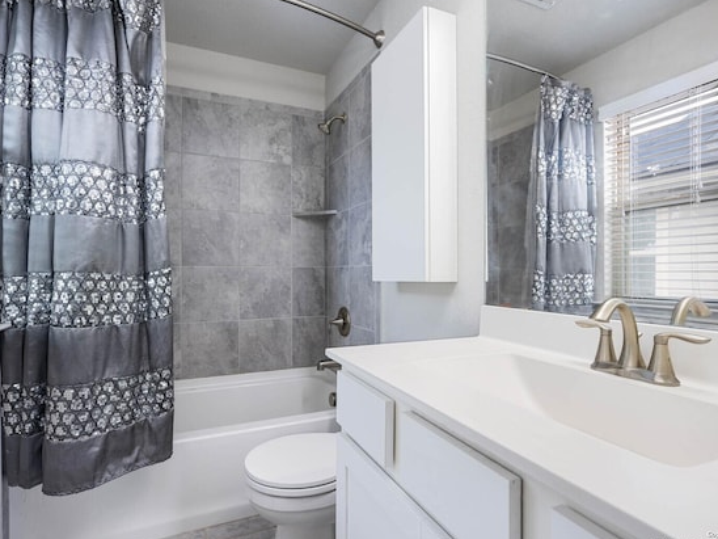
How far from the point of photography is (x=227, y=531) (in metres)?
1.60

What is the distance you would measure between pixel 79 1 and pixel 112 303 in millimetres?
1126

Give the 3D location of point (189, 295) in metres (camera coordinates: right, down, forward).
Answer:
(-1.04, 0.16, 2.28)

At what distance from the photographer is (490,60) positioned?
1.24 meters

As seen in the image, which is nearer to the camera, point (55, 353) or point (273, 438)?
point (55, 353)

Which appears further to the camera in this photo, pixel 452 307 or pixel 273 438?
pixel 273 438

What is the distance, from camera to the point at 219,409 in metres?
2.24

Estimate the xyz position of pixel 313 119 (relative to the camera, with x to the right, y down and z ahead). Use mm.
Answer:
(-320, -1047, 2641)

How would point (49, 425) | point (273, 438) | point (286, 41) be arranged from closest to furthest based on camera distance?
point (49, 425)
point (273, 438)
point (286, 41)

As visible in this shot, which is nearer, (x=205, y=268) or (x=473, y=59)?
(x=473, y=59)

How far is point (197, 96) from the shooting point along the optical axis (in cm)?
230

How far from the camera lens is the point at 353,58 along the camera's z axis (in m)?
2.22

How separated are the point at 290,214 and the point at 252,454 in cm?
156

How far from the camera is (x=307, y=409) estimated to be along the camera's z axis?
247 cm

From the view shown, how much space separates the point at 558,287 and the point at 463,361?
348mm

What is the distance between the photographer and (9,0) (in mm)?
1283

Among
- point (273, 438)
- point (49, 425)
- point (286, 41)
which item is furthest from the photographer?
point (286, 41)

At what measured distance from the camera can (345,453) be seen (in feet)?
3.01

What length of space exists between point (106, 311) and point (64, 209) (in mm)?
384

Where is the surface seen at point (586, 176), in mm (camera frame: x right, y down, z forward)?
(557, -229, 957)

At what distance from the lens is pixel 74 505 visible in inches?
56.2

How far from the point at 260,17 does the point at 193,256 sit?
1390 mm

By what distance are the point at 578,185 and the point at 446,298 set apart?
0.59 m
